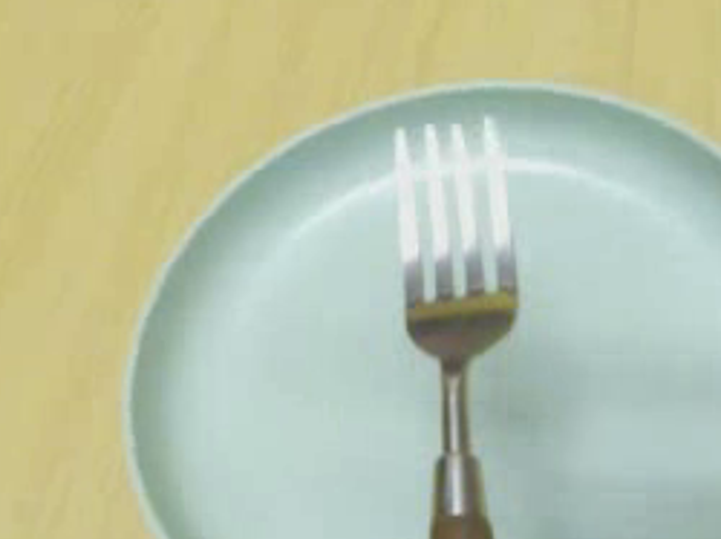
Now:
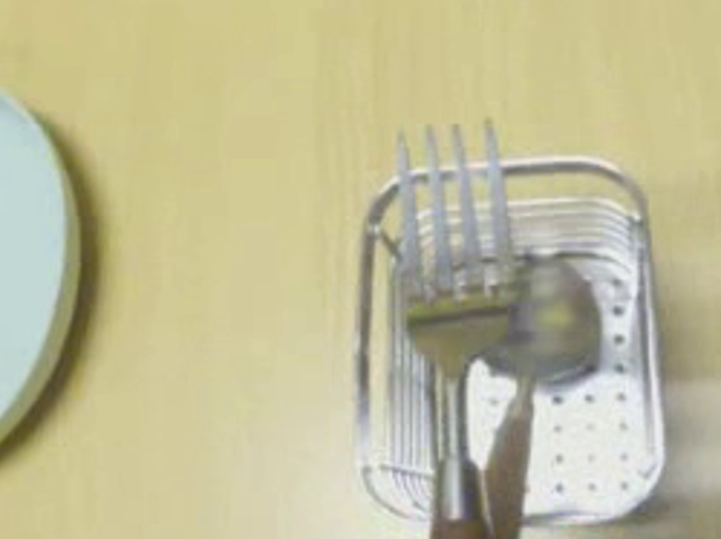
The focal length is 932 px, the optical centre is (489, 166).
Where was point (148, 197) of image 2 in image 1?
out of view
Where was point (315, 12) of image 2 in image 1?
out of view
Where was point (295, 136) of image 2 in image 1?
out of view
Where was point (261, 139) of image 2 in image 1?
out of view
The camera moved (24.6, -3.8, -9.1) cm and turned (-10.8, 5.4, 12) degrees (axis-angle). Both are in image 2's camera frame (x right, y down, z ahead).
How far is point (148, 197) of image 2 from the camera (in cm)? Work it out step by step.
Match in image 1: out of view, so can't triangulate
Depth by eye ~ 37.9 cm
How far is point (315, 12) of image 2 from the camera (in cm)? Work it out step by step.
Match in image 1: out of view, so can't triangulate
Depth by eye ~ 40.9 cm
